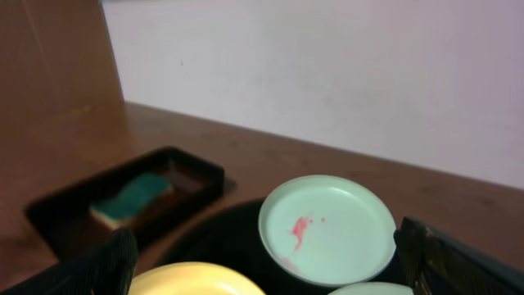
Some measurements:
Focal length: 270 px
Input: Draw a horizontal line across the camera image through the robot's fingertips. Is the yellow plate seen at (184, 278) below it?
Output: yes
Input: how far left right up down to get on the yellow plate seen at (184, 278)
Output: 8.7 cm left, 19.1 cm down
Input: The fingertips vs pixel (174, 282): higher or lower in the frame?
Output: higher
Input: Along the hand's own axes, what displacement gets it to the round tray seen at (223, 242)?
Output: 5.3 cm left, 20.6 cm down, 21.1 cm forward
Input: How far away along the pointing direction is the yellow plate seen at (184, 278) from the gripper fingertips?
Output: 14.0 cm
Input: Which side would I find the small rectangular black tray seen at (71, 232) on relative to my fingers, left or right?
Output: left
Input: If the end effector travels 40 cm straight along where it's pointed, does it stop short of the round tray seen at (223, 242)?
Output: no
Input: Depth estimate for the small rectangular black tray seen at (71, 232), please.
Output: 39.2 cm
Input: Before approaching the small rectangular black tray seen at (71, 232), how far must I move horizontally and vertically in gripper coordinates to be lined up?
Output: 28.2 cm left, 20.8 cm down
